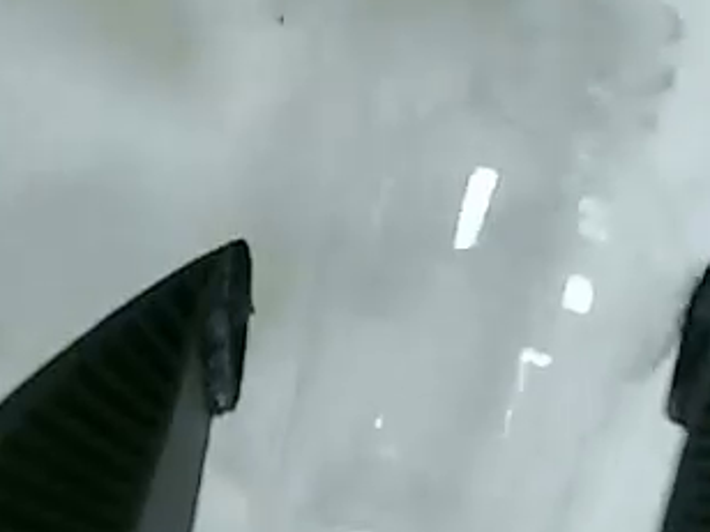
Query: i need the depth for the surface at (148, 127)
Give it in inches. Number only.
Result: 5.6
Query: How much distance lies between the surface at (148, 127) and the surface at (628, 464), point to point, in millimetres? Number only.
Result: 92
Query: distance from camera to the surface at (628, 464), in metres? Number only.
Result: 0.170
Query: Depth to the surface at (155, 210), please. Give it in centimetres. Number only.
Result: 14.8
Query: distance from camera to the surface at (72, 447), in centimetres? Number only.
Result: 10.1
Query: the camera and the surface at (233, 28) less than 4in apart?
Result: no
